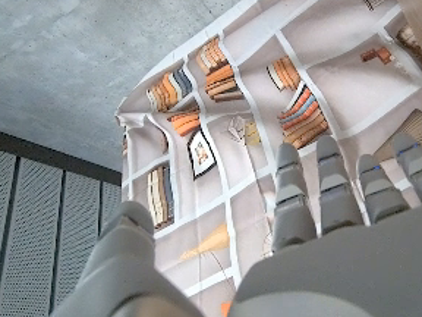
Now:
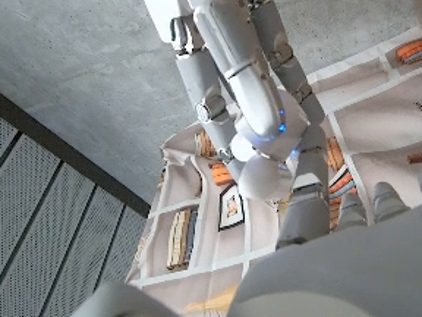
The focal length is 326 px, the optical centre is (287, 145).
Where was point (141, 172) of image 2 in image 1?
[106, 145]
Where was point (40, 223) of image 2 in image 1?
[18, 223]
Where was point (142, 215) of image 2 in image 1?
[119, 186]
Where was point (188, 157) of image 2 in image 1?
[145, 117]
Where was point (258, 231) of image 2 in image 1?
[232, 168]
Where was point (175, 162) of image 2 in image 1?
[133, 125]
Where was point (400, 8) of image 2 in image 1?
out of view
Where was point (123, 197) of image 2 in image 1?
[97, 175]
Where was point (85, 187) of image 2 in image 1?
[53, 176]
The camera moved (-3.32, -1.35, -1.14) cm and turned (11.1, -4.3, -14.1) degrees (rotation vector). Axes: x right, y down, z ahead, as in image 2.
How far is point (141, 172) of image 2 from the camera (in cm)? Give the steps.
Same point in image 1: (106, 145)
Lens distortion: small
Corrected for the turn = (106, 145) rotated by (-11.1, 4.3, 14.1) degrees = (133, 167)
Shift in x = 133 − 141 = -8 px, too small to triangulate
Estimated depth ≈ 163.7 cm
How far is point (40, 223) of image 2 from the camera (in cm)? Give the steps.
Same point in image 1: (18, 223)
Lens distortion: small, but non-square pixels can throw off triangulation
Estimated depth ≈ 132.0 cm
